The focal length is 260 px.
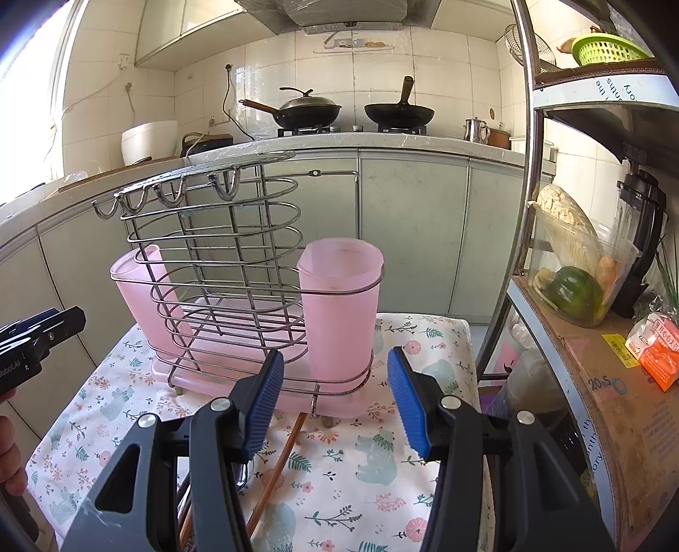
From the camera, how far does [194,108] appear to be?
4.051 feet

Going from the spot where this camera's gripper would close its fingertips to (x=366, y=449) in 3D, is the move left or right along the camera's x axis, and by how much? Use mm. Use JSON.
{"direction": "right", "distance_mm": 25}

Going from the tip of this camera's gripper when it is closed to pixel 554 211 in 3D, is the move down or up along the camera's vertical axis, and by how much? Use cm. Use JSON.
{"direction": "up", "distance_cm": 17.2}

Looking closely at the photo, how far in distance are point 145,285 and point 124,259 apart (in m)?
0.056

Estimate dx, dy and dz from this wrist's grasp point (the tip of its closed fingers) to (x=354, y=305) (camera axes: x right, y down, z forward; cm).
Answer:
(0.9, -2.6, 4.2)

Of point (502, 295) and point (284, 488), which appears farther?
point (502, 295)

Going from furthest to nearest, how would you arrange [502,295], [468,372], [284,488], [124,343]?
[502,295]
[124,343]
[468,372]
[284,488]

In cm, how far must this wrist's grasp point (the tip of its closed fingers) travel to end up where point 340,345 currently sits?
6.4

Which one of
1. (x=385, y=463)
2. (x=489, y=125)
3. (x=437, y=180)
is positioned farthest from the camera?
(x=489, y=125)

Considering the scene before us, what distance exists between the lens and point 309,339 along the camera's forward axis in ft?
0.665

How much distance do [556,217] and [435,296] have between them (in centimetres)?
73.9

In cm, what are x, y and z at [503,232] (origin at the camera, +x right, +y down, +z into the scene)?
(63.5, -21.9, 84.7)

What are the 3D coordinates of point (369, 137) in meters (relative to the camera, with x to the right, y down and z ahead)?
(0.107, -0.510, 0.770)

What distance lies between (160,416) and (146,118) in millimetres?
1753

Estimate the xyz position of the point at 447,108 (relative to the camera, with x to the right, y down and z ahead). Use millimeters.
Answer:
(588, -976, 1074)

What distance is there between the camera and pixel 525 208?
15.33 inches

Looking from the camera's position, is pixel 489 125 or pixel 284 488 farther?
pixel 489 125

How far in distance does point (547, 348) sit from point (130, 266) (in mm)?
571

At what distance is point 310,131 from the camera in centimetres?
106.9

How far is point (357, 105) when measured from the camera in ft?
3.812

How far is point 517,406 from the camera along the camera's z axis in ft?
1.480

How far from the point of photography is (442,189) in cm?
82.1

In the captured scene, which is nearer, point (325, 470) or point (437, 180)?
point (325, 470)

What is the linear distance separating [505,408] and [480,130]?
1.117 meters

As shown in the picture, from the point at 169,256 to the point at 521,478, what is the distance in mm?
1187

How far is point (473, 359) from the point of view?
307 mm

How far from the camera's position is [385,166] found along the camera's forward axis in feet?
2.693
